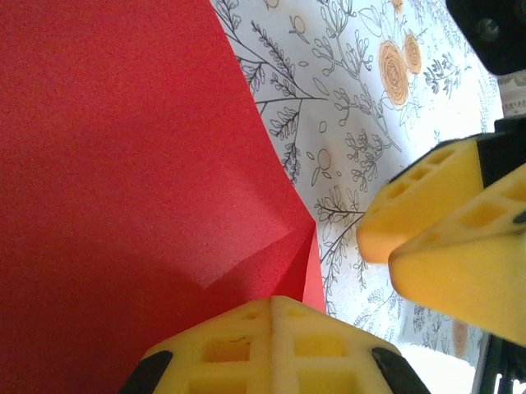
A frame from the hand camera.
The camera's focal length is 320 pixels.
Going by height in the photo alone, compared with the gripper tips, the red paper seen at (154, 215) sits higher.
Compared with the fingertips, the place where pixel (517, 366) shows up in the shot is lower.
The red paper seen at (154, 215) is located 0.044 m from the end effector's fingertips.
